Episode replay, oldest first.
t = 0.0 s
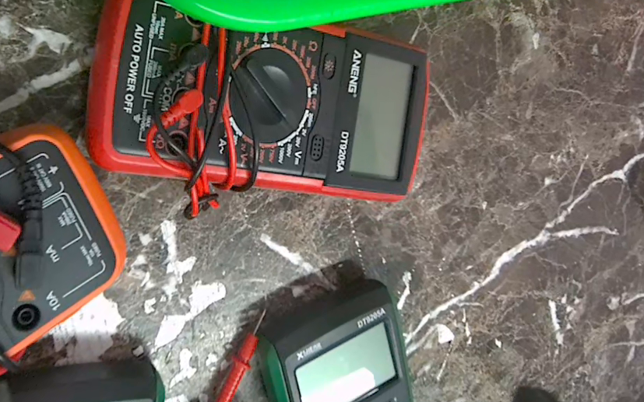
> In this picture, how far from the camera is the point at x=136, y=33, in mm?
211 millimeters.
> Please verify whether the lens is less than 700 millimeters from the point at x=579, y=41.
Yes.
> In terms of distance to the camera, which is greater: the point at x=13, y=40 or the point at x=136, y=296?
The point at x=136, y=296.
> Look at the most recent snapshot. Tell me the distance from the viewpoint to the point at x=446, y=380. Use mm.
403 millimeters.
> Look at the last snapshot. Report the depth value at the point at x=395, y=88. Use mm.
294 millimeters.
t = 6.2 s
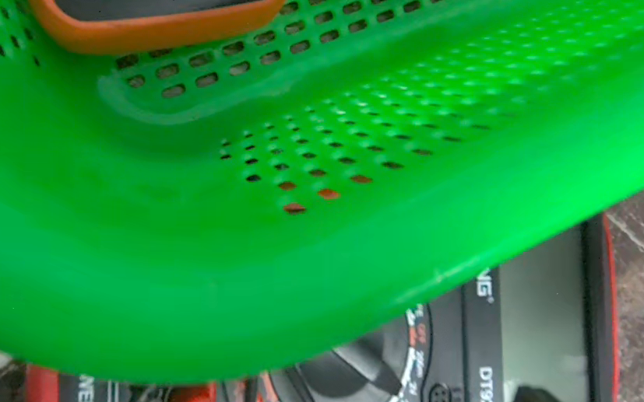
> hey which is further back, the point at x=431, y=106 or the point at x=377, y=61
The point at x=377, y=61.
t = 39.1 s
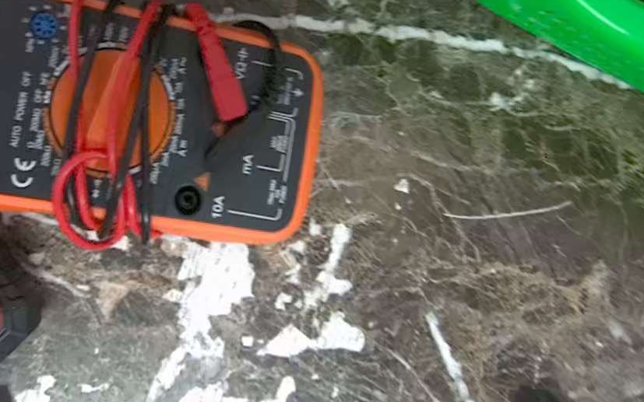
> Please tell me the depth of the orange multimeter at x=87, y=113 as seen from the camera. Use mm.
174 millimeters.
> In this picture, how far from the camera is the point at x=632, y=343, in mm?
296 millimeters.
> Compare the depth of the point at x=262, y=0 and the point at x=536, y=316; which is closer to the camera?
The point at x=262, y=0.
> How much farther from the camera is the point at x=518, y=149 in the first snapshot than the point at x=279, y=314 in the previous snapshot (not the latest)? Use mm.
321 millimeters.
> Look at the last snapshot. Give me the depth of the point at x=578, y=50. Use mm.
254 millimeters.
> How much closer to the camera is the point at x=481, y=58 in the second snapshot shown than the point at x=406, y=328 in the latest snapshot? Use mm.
104 millimeters.
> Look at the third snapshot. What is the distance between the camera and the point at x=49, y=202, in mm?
177 millimeters.
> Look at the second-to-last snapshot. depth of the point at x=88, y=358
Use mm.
74 millimeters.
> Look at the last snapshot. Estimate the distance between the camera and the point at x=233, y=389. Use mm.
245 millimeters.
